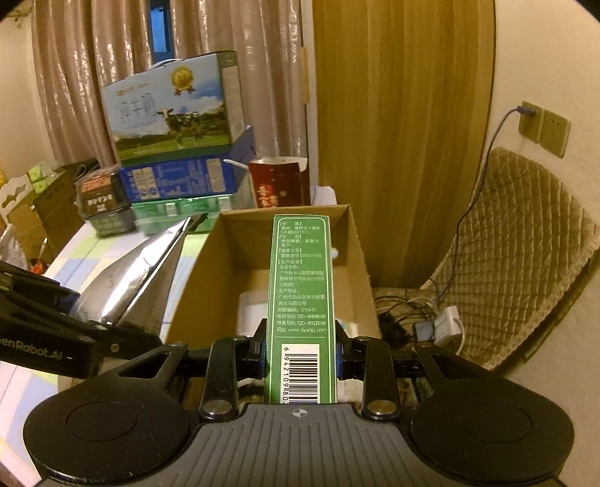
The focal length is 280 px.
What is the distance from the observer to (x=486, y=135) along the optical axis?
0.63m

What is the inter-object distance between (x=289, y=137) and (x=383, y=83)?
37.68 inches

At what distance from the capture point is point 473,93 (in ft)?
1.83

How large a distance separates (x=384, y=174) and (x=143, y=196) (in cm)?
62.6

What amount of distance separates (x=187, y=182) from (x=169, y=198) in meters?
0.07

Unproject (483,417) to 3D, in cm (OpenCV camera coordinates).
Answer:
(4.2, 3.6, 4.6)

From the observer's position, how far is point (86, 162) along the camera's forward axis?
1315 millimetres

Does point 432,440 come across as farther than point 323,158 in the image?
No

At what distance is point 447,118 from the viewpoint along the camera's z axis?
0.62 meters

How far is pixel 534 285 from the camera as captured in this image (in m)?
0.43

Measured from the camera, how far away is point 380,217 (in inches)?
32.61

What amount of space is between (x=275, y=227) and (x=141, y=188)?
0.56 m

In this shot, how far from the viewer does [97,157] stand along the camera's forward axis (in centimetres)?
137.0

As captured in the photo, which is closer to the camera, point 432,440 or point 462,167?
point 432,440

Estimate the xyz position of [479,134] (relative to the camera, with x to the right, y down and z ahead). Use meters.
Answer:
(0.522, -0.363, 0.634)

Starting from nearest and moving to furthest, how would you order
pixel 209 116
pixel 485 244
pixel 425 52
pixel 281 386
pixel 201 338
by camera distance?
pixel 281 386
pixel 201 338
pixel 209 116
pixel 425 52
pixel 485 244

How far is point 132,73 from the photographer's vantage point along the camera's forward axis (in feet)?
3.62

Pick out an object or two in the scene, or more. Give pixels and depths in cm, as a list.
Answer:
- milk carton [169, 108]: 43.3 cm
- narrow green carton [300, 285]: 12.0 cm
- quilted chair [513, 239]: 50.8 cm
